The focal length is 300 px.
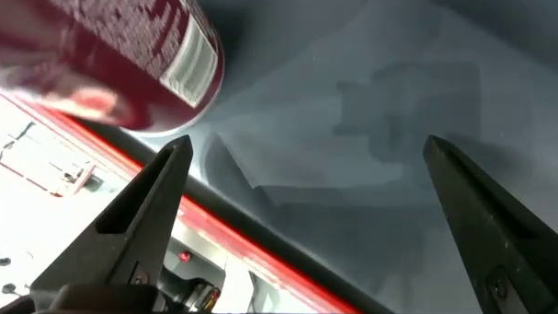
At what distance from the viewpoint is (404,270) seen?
0.142 m

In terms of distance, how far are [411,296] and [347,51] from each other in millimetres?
122

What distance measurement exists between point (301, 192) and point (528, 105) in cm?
11.5

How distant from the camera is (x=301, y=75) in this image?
147 millimetres

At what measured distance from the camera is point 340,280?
147 mm

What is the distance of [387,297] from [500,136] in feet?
0.307

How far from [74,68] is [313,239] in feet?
0.384

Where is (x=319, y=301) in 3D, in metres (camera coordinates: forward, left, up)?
(0.146, -0.020, -0.070)

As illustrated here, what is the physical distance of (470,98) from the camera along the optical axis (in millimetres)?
142

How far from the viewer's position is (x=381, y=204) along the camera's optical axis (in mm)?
141

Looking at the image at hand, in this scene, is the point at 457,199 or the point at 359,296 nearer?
the point at 457,199

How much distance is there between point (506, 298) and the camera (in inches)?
2.98

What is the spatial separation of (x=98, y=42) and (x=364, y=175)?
0.374ft

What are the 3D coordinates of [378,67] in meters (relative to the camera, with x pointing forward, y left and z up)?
(0.145, -0.048, 0.043)

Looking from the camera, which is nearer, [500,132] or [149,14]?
[149,14]

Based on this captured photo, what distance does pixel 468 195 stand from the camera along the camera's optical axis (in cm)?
9.3

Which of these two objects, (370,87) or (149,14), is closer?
(149,14)

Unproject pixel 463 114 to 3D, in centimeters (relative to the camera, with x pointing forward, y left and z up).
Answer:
(14.1, -8.8, 2.0)

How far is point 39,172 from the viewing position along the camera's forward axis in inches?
44.75

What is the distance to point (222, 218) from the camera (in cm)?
15.3
